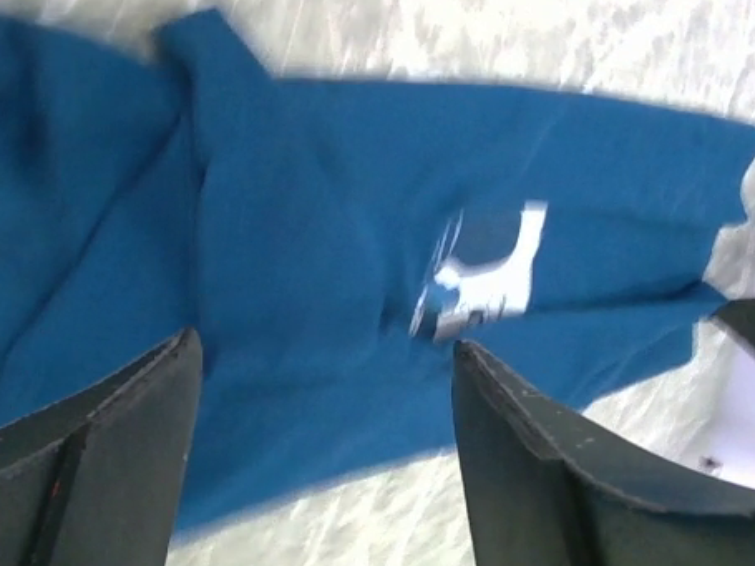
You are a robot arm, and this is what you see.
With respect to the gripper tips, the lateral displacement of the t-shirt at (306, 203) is 1.6 cm to the left.
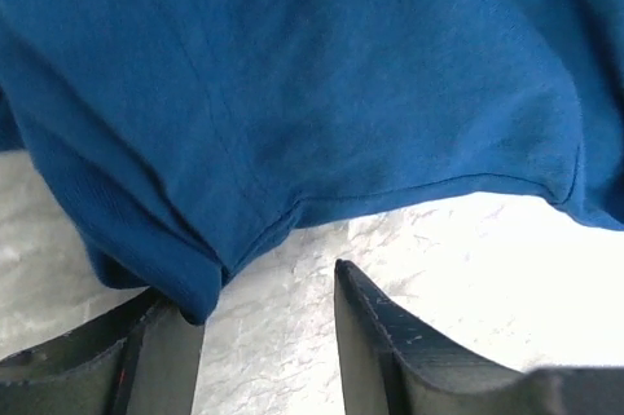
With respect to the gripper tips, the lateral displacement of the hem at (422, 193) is 5.1 cm to the right.
